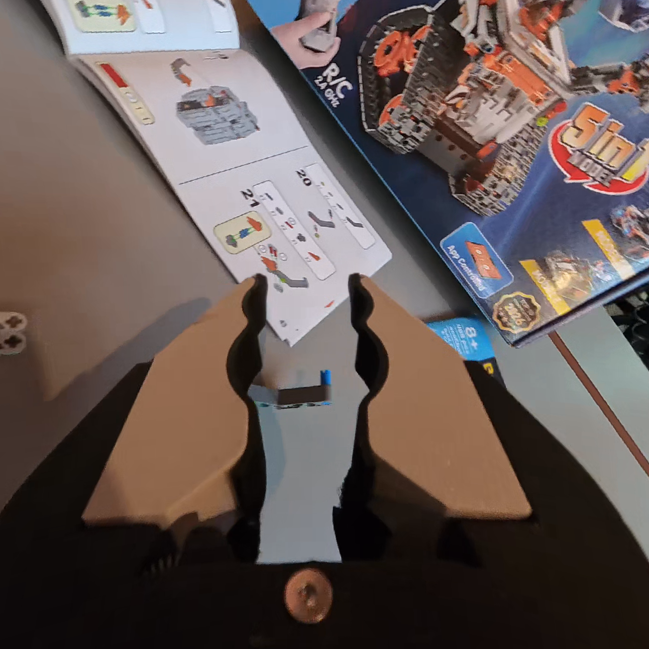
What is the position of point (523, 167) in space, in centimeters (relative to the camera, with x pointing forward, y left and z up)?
(26.1, -12.8, 10.2)

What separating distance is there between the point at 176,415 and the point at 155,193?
0.159m

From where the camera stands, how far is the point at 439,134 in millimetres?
269

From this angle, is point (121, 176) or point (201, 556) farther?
point (121, 176)

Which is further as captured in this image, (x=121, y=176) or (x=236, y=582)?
(x=121, y=176)

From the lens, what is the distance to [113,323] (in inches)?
6.58

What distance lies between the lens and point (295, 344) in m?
0.219

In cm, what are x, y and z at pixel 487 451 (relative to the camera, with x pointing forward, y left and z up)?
(7.4, -2.9, -2.3)

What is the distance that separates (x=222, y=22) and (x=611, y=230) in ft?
0.947

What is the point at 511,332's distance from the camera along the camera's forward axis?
0.299m

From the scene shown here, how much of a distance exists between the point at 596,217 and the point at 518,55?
111mm

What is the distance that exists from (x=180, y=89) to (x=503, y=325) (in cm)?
26.2

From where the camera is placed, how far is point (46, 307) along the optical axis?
0.155m

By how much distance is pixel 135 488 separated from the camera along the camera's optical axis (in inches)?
2.63

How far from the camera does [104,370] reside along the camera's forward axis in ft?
0.521

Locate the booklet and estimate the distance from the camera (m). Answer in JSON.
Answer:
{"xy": [229, 144], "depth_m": 0.236}

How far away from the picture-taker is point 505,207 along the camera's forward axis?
27.2cm
